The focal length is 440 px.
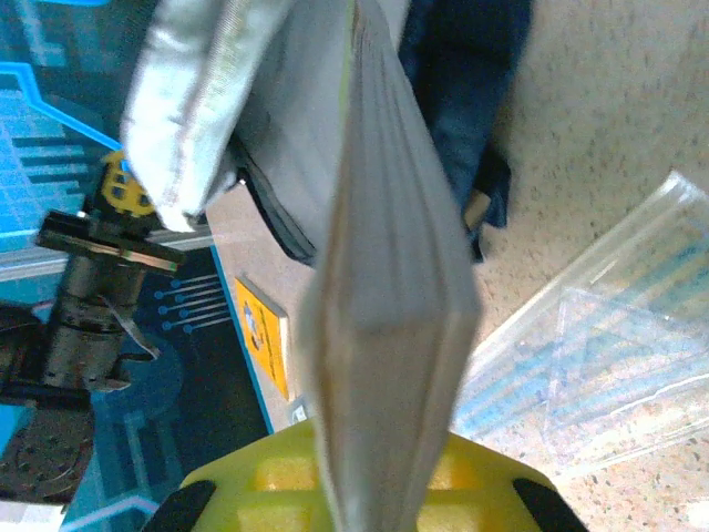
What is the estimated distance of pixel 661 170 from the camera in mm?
174

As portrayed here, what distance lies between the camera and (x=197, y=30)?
19.9 cm

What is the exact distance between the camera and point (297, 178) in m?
0.359

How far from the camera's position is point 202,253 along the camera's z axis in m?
1.016

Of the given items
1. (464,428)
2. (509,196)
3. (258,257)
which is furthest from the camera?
(258,257)

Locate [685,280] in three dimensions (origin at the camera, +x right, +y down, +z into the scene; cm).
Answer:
(13.3, 0.4, 17.3)

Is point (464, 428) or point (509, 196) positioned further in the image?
point (464, 428)

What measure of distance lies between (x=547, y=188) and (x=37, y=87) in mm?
664

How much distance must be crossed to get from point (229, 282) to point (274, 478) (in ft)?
2.838

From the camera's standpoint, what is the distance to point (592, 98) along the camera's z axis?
192 millimetres

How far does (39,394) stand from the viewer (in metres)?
0.321

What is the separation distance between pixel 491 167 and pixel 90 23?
551 mm

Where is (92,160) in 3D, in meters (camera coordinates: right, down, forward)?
(-0.441, -0.185, 0.719)

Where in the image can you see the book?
[388,278]

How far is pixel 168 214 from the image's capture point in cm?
26.4

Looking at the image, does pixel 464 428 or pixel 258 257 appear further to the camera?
pixel 258 257

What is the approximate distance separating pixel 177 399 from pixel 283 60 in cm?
74.1

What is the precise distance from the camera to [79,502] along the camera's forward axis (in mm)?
737
